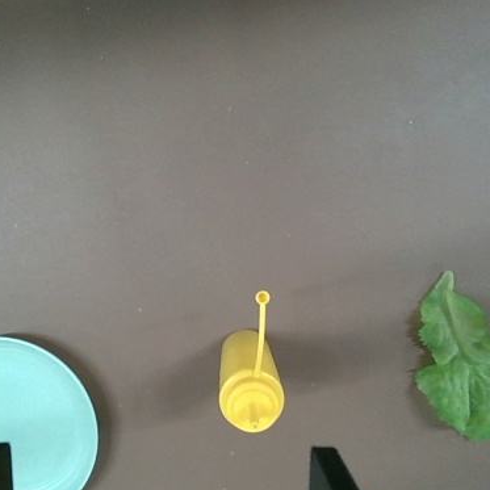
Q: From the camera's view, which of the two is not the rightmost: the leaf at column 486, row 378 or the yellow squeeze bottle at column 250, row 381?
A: The yellow squeeze bottle.
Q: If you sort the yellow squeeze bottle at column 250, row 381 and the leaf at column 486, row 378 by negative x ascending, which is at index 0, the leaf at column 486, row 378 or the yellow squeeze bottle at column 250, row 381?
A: The leaf.
